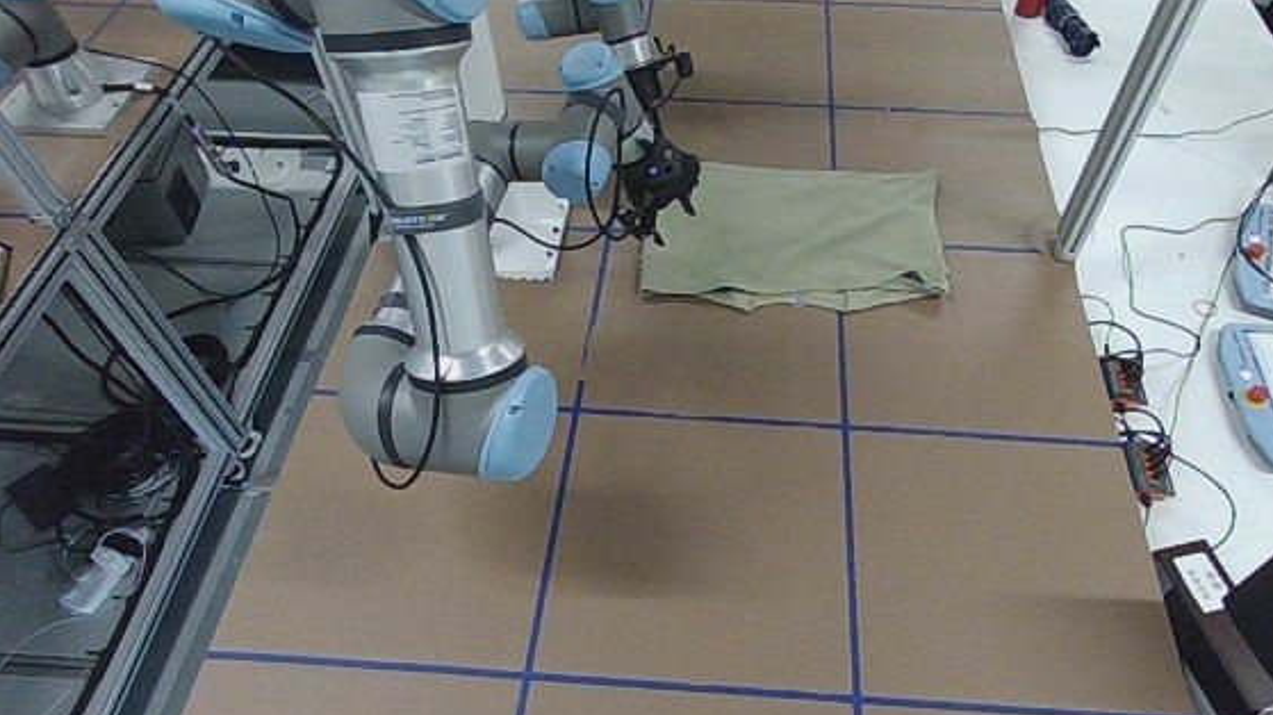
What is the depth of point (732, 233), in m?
1.454
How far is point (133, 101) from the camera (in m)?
1.716
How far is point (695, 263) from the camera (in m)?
1.412
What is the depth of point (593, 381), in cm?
128.0
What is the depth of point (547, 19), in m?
1.463
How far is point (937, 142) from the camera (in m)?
1.625
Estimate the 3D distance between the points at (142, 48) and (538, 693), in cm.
175.9
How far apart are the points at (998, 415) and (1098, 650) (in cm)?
36.9
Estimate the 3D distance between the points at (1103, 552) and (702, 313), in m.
0.680
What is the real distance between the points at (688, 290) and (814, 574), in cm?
53.7
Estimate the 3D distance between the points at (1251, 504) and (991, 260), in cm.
55.1
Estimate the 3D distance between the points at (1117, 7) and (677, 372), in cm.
167.0
